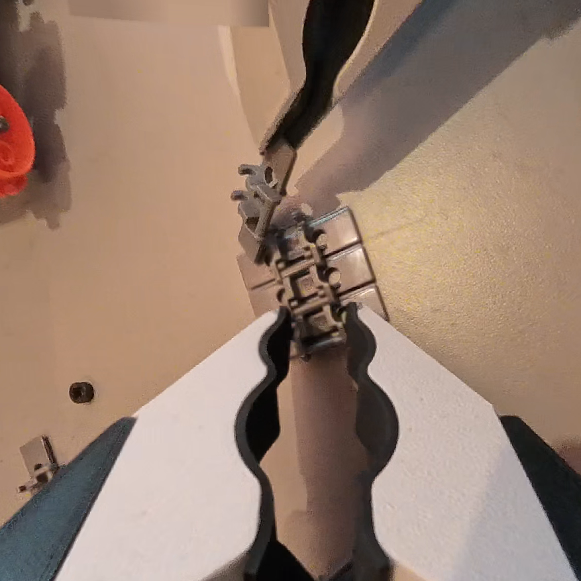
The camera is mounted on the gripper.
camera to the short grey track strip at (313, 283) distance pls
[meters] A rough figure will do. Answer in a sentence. Relative to the camera, the short grey track strip at (313, 283) sits at a depth of 0.16 meters.
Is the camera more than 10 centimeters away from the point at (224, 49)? Yes.
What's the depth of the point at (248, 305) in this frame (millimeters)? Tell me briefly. The point at (248, 305) is at a depth of 170 millimeters.
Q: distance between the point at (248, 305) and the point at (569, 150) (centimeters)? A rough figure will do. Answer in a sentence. The real-world distance between the point at (248, 305) and the point at (569, 150) is approximately 10 centimeters.
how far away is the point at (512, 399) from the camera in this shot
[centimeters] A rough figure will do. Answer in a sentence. The point at (512, 399) lies at roughly 14 centimeters from the camera.
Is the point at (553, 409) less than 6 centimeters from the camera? No.
